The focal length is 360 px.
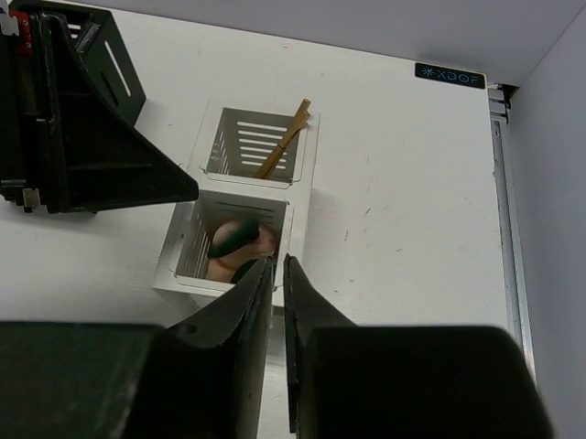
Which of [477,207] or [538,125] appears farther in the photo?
[538,125]

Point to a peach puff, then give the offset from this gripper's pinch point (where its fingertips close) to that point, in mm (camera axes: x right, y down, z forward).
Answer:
(267, 242), offset (-18, 0, 191)

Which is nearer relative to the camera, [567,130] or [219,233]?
[219,233]

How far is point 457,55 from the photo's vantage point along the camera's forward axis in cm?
54.9

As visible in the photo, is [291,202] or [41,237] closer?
[291,202]

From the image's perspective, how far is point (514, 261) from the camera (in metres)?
0.438

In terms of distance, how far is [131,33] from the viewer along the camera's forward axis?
563mm

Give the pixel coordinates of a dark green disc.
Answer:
[233, 238]

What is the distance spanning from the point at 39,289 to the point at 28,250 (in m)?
0.051

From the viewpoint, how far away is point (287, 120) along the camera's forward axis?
33.8 cm

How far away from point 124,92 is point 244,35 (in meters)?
0.232

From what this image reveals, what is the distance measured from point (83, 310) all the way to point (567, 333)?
19.95 inches

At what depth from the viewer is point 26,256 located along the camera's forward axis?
0.394 metres

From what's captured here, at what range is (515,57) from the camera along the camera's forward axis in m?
0.532

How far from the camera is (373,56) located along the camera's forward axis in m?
0.566

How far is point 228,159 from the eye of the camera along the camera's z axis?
0.387 m

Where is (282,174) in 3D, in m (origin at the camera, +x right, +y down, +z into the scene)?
(-0.013, -0.059, 0.420)

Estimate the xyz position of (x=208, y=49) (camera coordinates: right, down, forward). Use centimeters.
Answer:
(-13.2, -27.3, 55.4)

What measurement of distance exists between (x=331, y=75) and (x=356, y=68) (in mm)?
43
